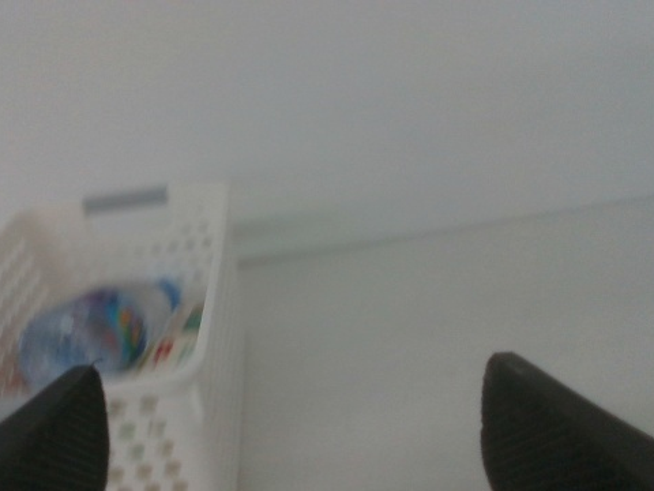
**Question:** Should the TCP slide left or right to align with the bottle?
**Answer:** Relative to the end effector, the bottle falls on the left.

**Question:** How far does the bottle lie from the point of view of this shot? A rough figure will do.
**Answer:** The image puts the bottle at a depth of 17 in.

